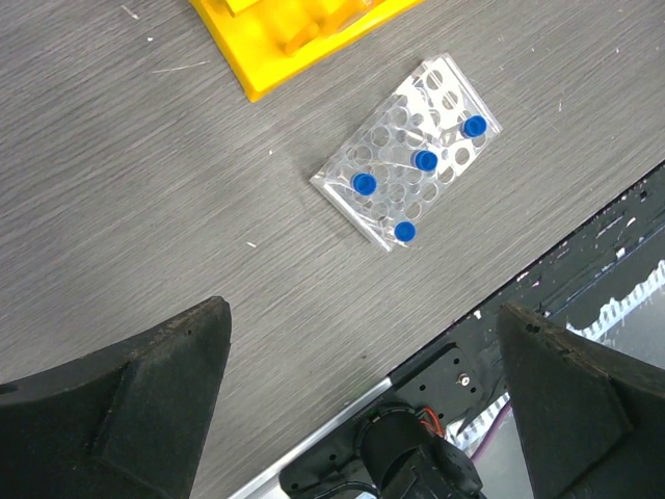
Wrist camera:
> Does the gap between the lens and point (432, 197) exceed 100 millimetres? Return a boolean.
True
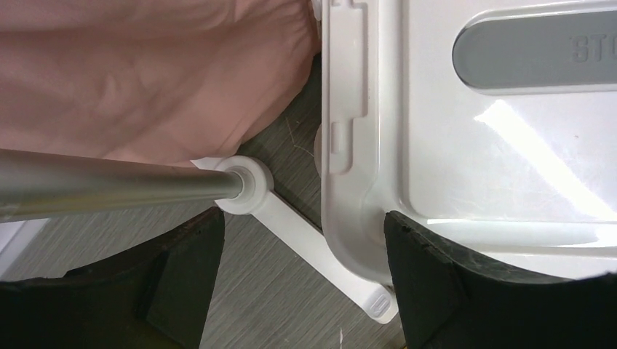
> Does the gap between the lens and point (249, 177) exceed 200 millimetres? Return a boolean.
True
